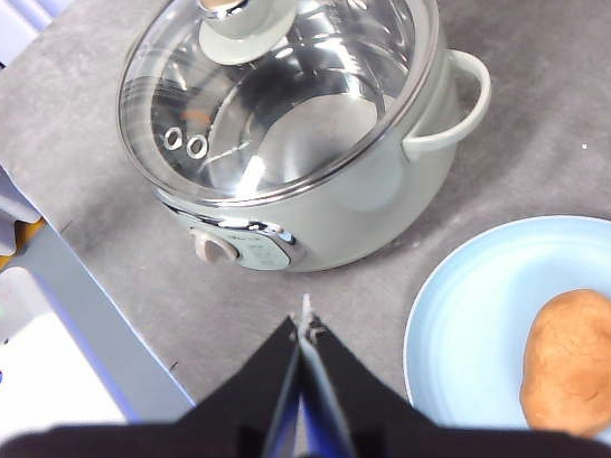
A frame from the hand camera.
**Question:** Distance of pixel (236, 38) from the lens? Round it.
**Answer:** About 32 cm from the camera.

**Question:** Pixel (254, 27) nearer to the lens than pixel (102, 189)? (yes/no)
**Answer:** Yes.

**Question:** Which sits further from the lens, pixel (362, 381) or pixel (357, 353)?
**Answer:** Pixel (357, 353) is the more distant one.

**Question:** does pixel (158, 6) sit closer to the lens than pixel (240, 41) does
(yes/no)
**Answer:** No.

